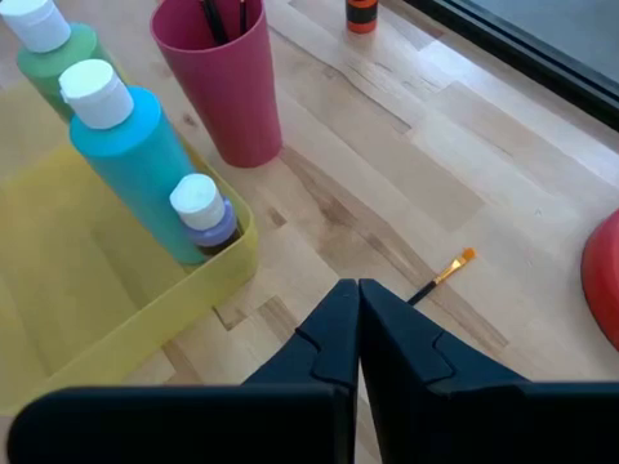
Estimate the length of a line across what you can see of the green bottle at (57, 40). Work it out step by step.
True size ≈ 4.5 cm
Edge pixels: (22, 72), (78, 23)
Apparent size = √((78 - 22)² + (72 - 23)²) = 74 px
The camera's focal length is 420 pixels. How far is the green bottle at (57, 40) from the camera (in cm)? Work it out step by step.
Distance from the camera = focal length × true size / apparent size = 420 × 4.5 / 74 = 25.5 cm
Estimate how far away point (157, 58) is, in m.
0.452
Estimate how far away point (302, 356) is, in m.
0.067
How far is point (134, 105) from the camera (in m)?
0.217
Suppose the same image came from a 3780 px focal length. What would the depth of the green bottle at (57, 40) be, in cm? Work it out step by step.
Distance from the camera = focal length × true size / apparent size = 3780 × 4.5 / 74 = 229.9 cm
